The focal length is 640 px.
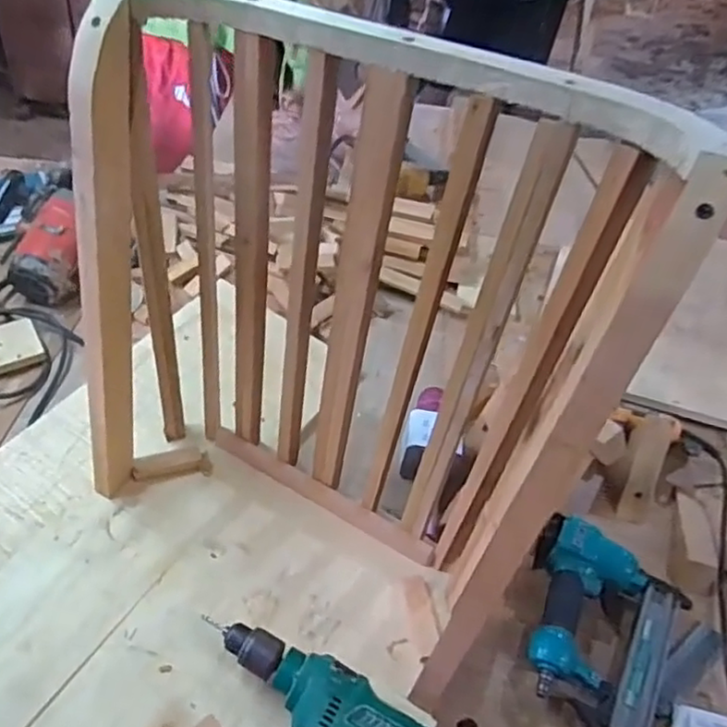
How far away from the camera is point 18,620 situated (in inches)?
24.13

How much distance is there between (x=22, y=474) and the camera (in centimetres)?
74.9

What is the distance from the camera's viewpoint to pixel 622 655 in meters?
0.756

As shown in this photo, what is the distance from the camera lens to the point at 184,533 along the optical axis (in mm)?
720

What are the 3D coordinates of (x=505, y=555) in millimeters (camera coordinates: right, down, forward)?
(105, 152, 508)

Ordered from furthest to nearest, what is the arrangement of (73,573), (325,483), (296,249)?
(325,483) > (73,573) > (296,249)

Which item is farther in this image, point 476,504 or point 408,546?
point 408,546

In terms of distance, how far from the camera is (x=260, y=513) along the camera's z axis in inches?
29.68

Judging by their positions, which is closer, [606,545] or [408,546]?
[408,546]

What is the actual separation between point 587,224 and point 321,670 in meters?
0.433

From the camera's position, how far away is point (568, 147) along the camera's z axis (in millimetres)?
451

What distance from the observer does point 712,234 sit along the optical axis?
372 mm

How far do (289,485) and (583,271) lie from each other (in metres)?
0.445

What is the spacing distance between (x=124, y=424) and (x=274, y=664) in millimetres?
312

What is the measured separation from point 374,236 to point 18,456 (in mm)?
548

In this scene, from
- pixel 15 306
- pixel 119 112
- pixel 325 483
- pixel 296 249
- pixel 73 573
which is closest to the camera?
pixel 119 112

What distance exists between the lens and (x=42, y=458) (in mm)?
768

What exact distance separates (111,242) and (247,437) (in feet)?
1.060

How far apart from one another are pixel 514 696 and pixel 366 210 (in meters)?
0.539

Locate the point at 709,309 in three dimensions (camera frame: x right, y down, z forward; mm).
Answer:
(545, -76, 1168)

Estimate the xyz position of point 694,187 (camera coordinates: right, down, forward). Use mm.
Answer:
(161, -85, 369)

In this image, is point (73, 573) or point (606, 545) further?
point (606, 545)

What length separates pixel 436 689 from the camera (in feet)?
1.954
